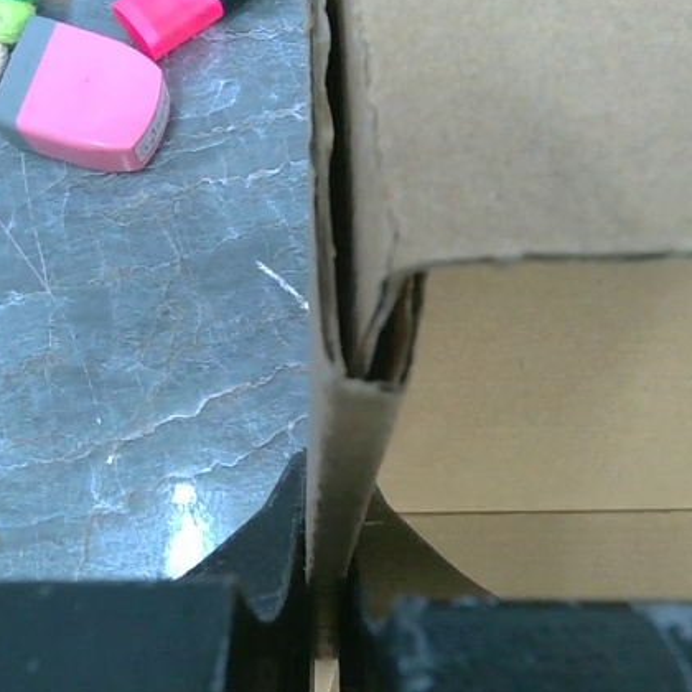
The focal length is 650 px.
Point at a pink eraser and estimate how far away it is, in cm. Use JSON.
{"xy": [81, 98], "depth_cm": 22.0}
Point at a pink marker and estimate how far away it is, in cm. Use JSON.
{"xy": [160, 18], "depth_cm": 23.2}
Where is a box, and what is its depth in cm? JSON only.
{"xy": [585, 195], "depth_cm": 4.6}
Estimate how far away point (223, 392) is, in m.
0.228
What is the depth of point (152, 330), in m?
0.230
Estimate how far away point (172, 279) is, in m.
0.233
